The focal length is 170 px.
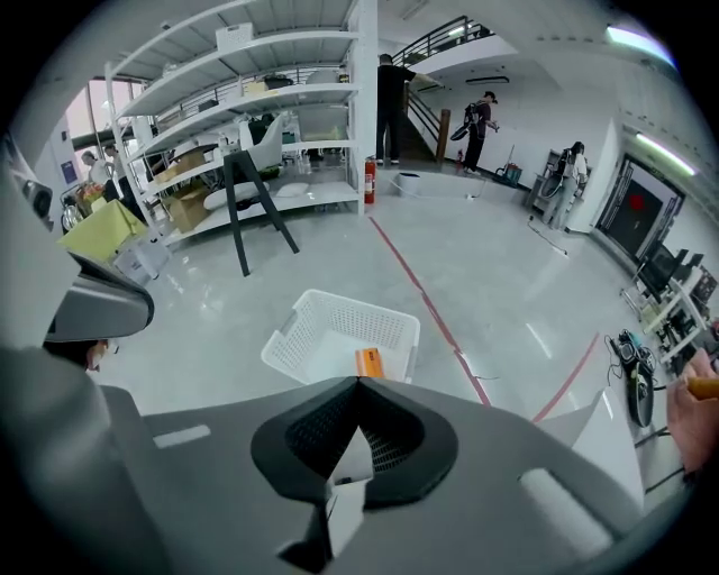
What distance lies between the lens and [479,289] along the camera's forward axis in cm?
82.0

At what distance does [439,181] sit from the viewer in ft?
6.141

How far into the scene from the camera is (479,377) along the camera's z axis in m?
0.516

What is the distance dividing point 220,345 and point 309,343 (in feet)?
1.416

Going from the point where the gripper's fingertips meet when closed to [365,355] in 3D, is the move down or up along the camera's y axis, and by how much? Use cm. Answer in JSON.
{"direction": "down", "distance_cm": 13.6}

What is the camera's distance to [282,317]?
71.2 centimetres

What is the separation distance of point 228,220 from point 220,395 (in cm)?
139.7

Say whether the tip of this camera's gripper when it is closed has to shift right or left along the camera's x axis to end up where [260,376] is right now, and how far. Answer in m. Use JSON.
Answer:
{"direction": "left", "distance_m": 0.352}

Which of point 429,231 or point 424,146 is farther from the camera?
point 424,146

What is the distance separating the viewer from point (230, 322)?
0.684 metres

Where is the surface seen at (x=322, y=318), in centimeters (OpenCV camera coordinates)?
(-13.1, 9.3, 60.9)

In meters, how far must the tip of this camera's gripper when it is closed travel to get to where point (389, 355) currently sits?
0.505

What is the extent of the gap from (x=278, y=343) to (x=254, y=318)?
38.7cm

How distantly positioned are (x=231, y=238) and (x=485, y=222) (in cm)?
246.7

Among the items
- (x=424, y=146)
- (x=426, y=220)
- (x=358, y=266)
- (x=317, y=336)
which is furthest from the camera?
(x=424, y=146)

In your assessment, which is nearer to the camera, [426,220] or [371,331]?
[371,331]

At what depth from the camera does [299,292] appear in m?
0.811

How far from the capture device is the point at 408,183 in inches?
66.73

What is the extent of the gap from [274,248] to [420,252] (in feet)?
3.225

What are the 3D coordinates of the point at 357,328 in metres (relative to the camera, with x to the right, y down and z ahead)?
(-0.004, 0.122, 0.573)

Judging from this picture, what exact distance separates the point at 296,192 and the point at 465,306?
1.533 m

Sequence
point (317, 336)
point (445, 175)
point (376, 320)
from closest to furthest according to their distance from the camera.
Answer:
point (376, 320) < point (317, 336) < point (445, 175)

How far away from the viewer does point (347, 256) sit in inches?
39.64

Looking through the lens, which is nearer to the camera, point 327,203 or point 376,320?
point 376,320

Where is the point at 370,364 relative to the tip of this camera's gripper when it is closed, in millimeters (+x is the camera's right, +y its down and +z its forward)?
(40, 158, 372)

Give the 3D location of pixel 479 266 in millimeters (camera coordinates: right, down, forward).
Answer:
(771, -168, 958)

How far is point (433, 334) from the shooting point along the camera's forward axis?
2.136 ft
